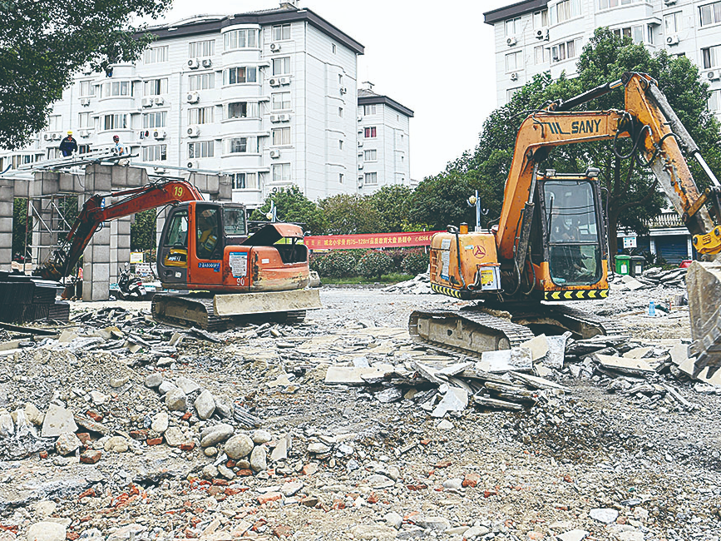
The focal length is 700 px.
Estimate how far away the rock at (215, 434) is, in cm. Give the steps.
Edge pixels: (200, 440), (234, 429)
Actual size ~ 33.1 cm
Size in the image = sqrt((234 - 200)**2 + (440 - 429)**2) = 36 px
Depth = focal length * actual size / size in the image = 700 * 33.1 / 36 = 643.6 cm
